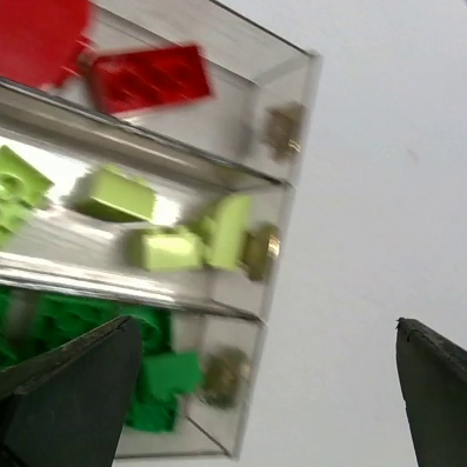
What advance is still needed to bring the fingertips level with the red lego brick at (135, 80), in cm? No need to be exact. 16 cm
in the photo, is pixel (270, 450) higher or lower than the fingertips lower
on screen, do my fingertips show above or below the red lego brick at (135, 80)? below
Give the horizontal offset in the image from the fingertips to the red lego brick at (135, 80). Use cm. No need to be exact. 8 cm to the left
